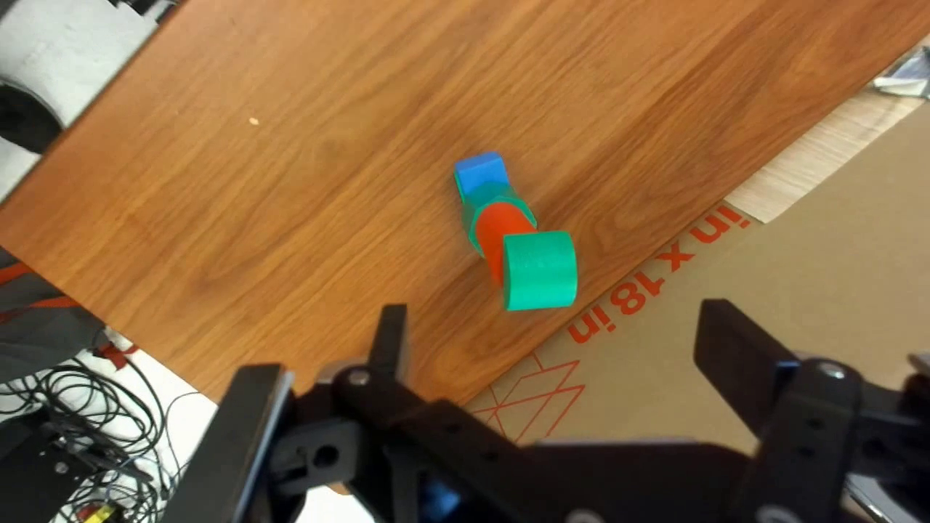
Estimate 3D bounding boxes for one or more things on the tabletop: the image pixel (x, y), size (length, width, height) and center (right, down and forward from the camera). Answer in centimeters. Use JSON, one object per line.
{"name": "colorful toy hammer", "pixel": [535, 269], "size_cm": [4.7, 4.0, 16.7], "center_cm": [1.9, -3.0, 30.0]}

